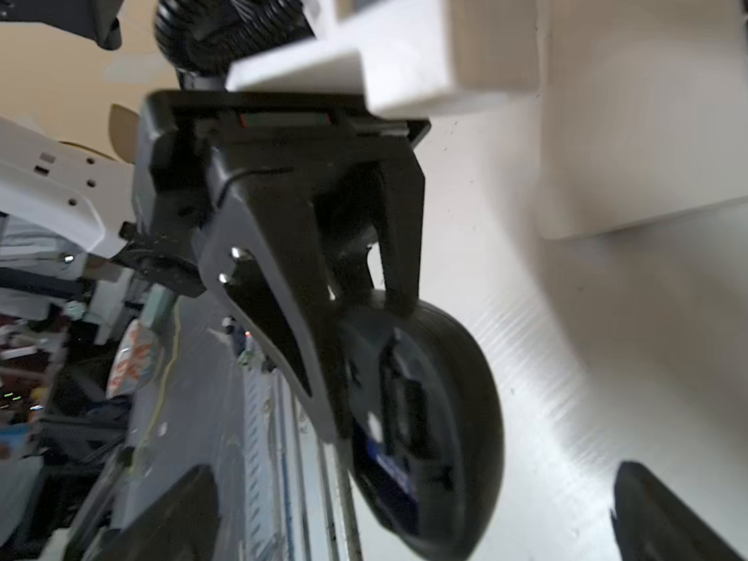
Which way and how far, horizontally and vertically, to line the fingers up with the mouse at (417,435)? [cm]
right by 0.3 cm, then up by 0.4 cm
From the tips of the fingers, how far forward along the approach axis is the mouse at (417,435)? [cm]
1.2 cm
